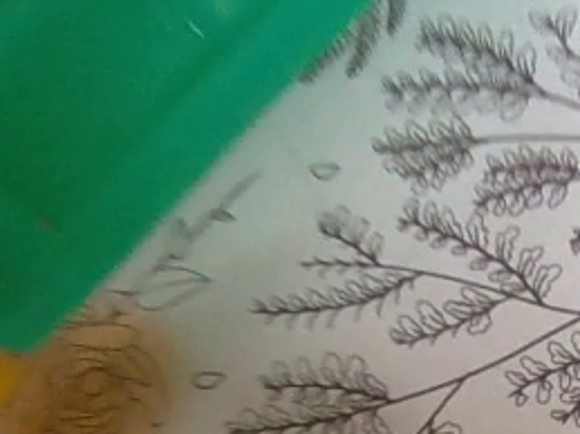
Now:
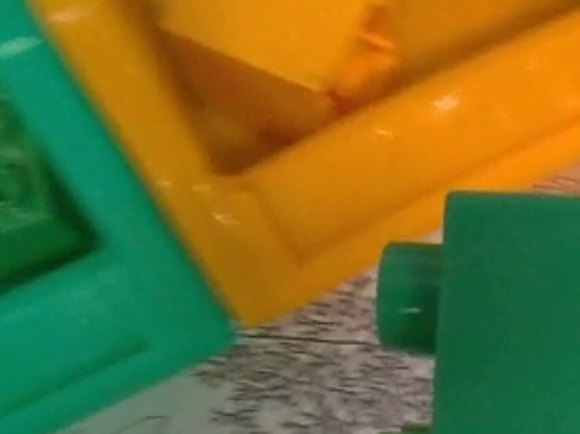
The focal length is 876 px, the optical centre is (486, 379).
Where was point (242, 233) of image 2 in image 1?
out of view
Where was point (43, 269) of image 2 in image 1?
out of view
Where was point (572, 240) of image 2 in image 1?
moved
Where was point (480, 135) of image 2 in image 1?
out of view
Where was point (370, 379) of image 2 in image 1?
out of view
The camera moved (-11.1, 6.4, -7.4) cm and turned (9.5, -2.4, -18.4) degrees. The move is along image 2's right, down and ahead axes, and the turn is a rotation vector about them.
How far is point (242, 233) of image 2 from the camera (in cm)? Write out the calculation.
Match in image 1: out of view, so can't triangulate
Depth by eye ~ 16.1 cm
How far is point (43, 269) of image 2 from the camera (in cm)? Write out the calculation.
Match in image 1: out of view, so can't triangulate
Depth by eye ~ 20.5 cm
